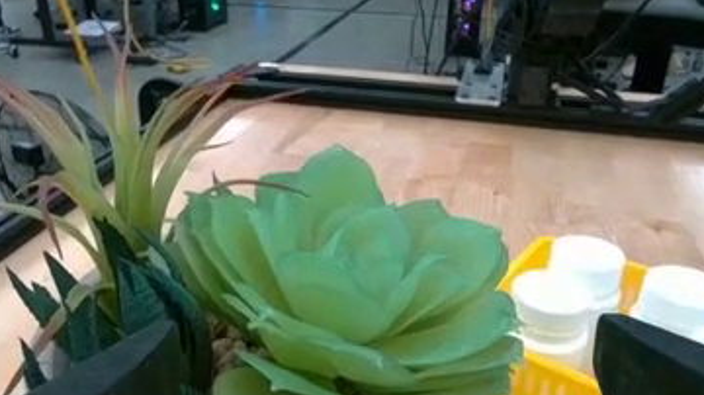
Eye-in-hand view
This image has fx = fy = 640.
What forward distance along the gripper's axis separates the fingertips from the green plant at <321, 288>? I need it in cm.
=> about 3.8 centimetres
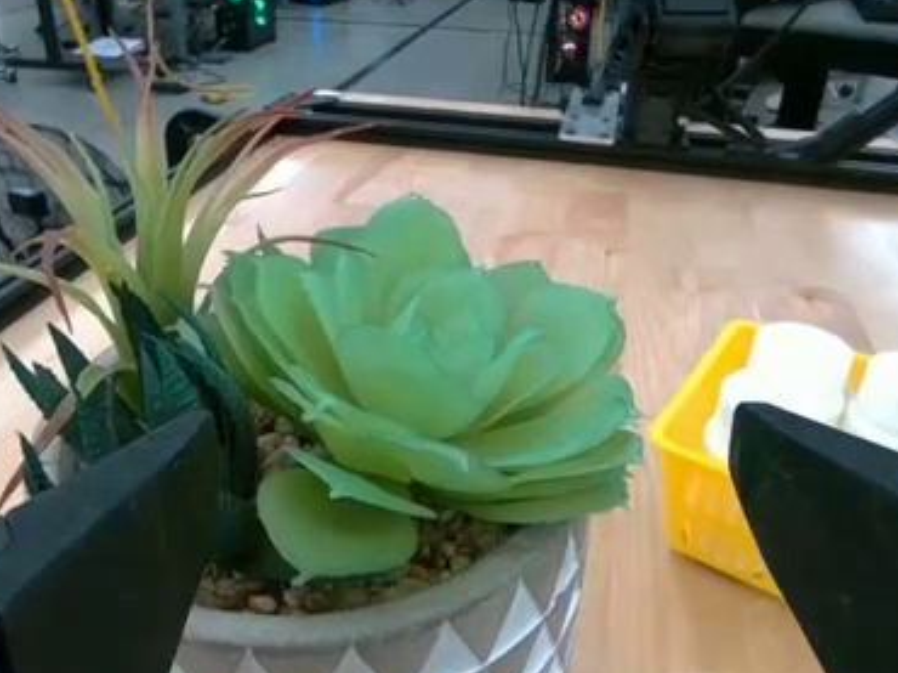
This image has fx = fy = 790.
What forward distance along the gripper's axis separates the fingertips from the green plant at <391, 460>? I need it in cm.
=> about 2.4 centimetres
